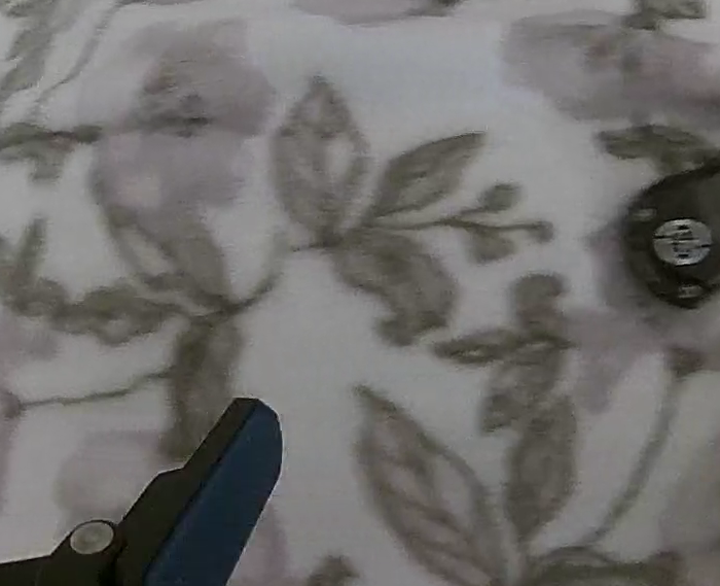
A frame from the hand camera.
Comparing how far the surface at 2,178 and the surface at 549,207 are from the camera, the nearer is the surface at 549,207.
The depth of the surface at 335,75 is 7 inches.
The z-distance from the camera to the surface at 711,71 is 6 inches.
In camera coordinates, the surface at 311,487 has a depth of 6 inches.
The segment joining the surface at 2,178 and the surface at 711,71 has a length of 9 inches.
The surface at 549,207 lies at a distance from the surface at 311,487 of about 4 inches.
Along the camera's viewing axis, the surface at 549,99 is 6 inches out.
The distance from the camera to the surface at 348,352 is 6 inches.
